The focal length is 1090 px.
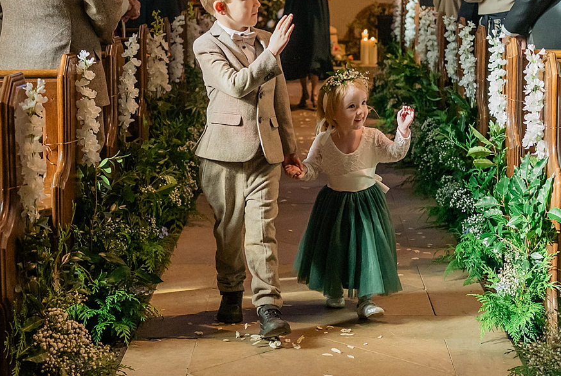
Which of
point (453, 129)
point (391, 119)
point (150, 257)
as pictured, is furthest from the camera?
point (391, 119)

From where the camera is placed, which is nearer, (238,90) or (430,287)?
(238,90)

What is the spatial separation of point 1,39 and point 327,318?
173 cm

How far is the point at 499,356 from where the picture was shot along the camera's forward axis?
13.1 ft

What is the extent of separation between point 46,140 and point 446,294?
73.9 inches

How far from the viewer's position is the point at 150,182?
552 cm

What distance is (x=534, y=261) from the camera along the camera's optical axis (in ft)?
12.7

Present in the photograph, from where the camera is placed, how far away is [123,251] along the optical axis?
4.18 metres

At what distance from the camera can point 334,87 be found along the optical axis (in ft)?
14.3

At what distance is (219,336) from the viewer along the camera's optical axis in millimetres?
4253

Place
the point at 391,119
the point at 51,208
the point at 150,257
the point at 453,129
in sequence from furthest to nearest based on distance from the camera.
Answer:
1. the point at 391,119
2. the point at 453,129
3. the point at 150,257
4. the point at 51,208

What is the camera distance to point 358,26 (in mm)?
14645

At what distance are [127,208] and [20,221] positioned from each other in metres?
1.32

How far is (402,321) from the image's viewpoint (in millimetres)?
4412

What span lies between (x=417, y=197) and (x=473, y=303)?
2142 mm

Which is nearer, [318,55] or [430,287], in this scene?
[430,287]

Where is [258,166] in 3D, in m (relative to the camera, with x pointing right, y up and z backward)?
(-0.08, 0.08, -4.19)

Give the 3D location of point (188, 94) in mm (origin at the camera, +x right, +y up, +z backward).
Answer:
(-713, 730, -8446)

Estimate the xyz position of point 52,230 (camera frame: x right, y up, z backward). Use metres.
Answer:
(-0.77, -0.14, -3.71)

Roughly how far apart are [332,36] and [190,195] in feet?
20.5

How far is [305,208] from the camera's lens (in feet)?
21.5

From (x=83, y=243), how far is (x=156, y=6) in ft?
12.5

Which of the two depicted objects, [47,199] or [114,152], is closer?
[47,199]
